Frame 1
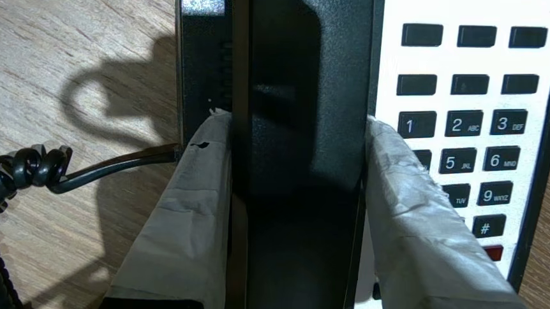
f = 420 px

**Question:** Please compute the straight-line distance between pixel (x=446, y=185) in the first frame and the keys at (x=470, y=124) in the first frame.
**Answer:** I get 25 mm.

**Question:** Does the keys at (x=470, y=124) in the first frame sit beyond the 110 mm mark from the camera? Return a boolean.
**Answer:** true

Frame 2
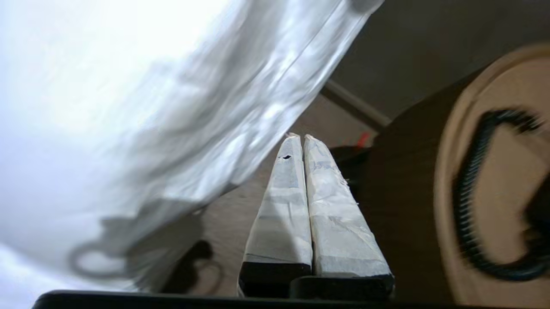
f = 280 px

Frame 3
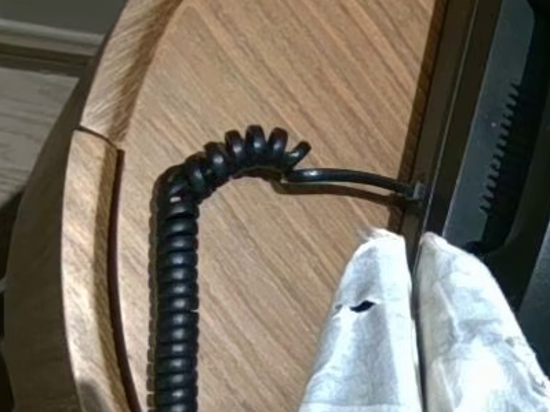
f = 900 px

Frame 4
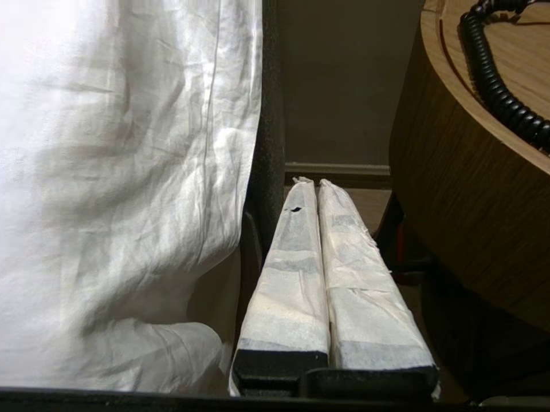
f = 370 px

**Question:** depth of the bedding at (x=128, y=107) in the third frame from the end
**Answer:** The camera is 151 mm from the bedding at (x=128, y=107) in the third frame from the end.

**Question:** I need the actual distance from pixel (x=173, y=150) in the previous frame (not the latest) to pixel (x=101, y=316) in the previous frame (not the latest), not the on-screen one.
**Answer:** roughly 67 mm

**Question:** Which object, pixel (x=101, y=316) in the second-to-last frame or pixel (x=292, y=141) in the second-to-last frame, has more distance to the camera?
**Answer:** It's pixel (x=292, y=141) in the second-to-last frame.

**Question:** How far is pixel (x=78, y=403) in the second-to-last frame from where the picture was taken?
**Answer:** The depth is 297 mm.

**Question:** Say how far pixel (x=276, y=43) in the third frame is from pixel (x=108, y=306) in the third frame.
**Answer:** Approximately 126 mm.

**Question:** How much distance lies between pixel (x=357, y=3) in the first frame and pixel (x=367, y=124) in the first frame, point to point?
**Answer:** It's about 27 mm.

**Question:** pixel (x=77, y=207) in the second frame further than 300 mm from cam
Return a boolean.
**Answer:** false

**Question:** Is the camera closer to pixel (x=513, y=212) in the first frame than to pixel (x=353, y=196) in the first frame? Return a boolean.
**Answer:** false

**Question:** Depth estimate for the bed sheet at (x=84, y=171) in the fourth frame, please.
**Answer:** It's about 182 mm away.

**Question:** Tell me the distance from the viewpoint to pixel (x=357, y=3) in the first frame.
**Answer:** Depth: 87 mm.

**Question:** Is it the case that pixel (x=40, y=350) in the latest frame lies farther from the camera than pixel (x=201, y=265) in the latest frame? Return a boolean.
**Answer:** false

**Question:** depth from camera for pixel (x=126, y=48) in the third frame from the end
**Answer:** I'd estimate 146 mm.

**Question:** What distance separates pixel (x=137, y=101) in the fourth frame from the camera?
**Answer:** Its depth is about 220 mm.

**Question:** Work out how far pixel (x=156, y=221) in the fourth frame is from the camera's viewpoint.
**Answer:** That's 214 mm.

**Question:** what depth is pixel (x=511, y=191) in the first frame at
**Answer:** Around 175 mm.

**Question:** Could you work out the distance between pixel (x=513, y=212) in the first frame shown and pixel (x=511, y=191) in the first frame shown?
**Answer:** 10 mm

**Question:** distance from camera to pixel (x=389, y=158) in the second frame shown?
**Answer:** Maybe 357 mm.

